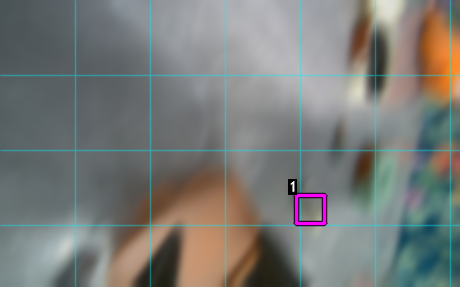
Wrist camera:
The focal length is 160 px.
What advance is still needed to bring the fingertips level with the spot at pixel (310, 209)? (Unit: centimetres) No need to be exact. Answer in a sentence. For the fingertips to be even with the spot at pixel (310, 209), the arm must advance 9 cm.
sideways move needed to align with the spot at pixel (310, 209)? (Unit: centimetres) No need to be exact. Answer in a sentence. Lining my fingers up with the spot at pixel (310, 209) takes a sideways move of 12 cm to the right.
